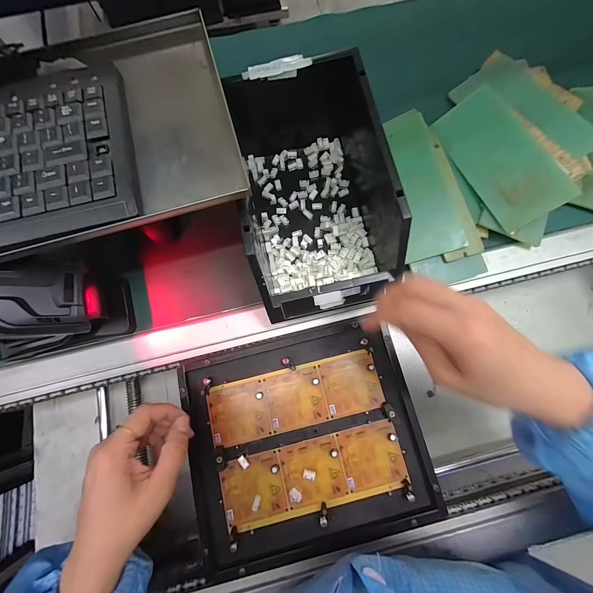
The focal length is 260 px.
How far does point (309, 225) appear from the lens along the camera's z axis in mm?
356

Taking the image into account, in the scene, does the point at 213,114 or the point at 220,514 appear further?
the point at 220,514

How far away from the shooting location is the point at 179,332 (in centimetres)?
34.1

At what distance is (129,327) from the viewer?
0.345 metres

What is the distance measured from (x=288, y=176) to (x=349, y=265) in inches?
6.06

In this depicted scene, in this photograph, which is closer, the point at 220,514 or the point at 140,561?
the point at 140,561

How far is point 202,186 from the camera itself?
0.722ft

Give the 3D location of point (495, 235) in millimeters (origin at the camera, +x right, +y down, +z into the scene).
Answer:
(273, -83, 359)

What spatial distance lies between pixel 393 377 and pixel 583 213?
0.352 metres

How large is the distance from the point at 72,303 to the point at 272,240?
21.8 cm

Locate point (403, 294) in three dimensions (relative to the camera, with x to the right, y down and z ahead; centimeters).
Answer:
(8.3, -0.1, 20.4)

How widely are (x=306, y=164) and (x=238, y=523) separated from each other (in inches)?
17.91

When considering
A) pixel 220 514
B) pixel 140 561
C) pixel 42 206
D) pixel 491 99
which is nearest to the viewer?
pixel 42 206

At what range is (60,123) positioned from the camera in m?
0.214

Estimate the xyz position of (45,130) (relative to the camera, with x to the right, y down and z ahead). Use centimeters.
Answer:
(-20.4, -13.5, 21.4)

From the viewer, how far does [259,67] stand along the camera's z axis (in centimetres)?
26.8

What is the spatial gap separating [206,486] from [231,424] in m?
0.070

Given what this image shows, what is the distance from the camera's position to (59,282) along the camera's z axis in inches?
9.38

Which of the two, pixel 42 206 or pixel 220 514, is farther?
pixel 220 514

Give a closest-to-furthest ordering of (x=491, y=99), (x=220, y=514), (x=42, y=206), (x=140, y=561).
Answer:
(x=42, y=206) < (x=140, y=561) < (x=220, y=514) < (x=491, y=99)

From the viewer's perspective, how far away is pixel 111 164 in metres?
0.210

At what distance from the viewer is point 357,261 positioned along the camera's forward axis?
338 millimetres

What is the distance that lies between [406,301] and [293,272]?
167 mm
